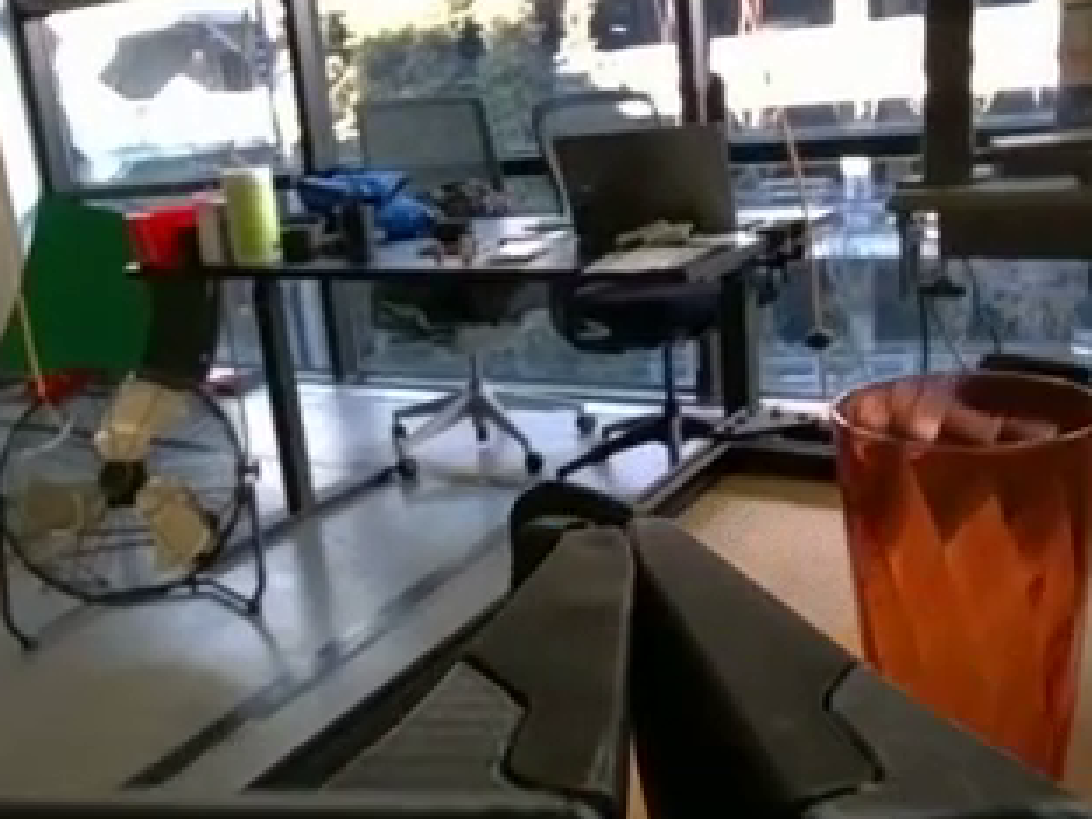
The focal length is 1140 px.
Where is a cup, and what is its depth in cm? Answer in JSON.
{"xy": [971, 561], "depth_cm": 37.9}
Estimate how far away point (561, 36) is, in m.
3.918
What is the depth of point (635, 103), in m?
3.845
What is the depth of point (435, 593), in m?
3.088
